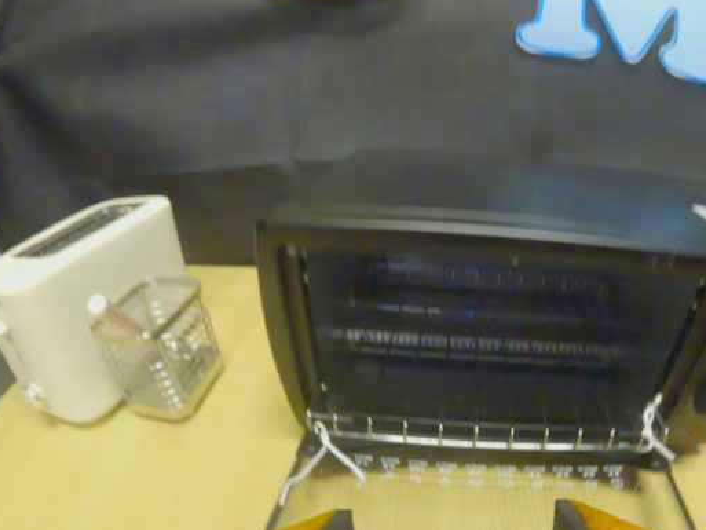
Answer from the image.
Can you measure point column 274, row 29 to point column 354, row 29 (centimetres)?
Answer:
10.9 cm
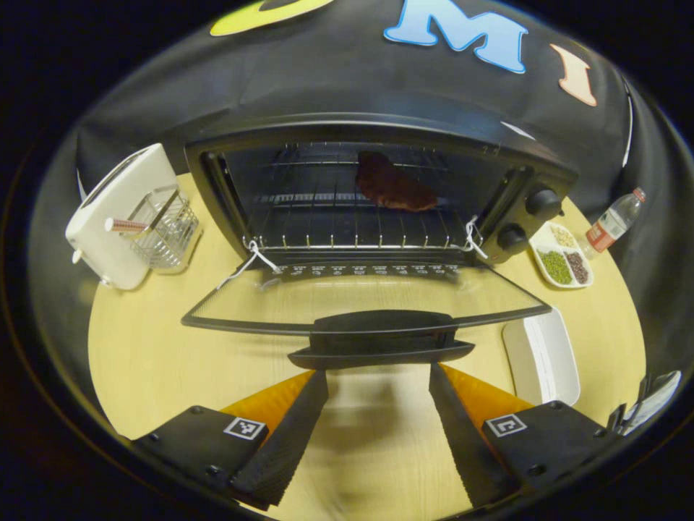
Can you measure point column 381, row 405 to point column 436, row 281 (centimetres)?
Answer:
17.8 cm
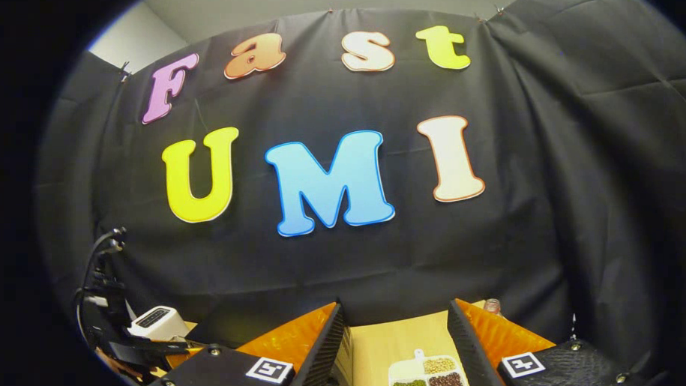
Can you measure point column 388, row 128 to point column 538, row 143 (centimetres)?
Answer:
52.5 cm
